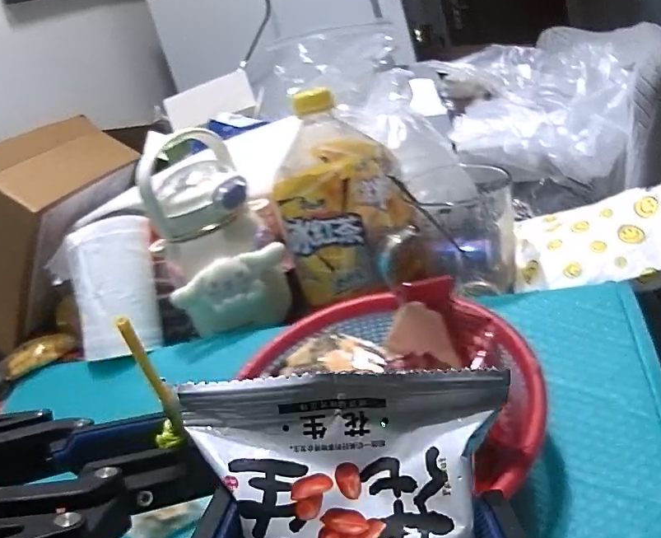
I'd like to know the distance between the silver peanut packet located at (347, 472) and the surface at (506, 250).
304 millimetres
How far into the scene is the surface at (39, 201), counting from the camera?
485 millimetres
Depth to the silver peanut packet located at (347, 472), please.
106 millimetres
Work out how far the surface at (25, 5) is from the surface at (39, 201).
530 millimetres
